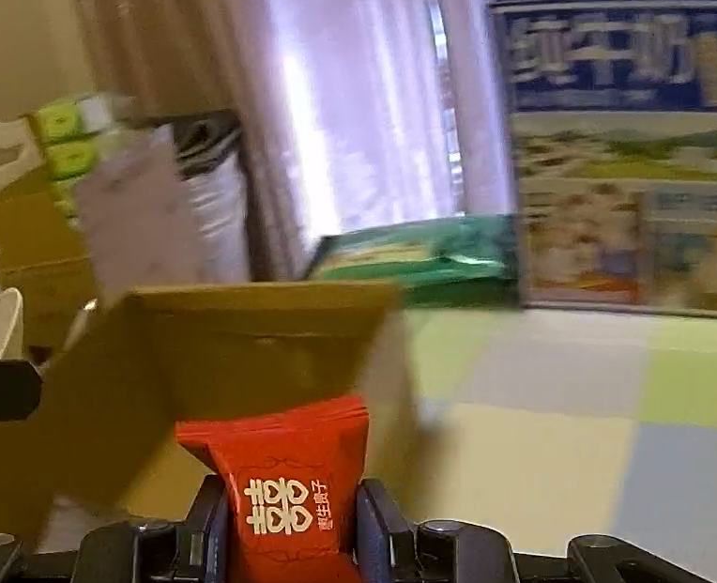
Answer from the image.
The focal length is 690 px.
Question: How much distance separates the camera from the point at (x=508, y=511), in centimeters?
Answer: 43.4cm

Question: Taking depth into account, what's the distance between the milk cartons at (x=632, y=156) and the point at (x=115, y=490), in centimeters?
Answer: 48.3cm

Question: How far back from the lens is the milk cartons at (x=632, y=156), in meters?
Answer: 0.539m

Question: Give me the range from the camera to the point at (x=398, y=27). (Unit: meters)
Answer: 1.515m

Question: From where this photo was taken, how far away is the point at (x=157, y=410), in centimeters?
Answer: 54.3cm

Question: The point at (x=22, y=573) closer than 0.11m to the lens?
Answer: Yes

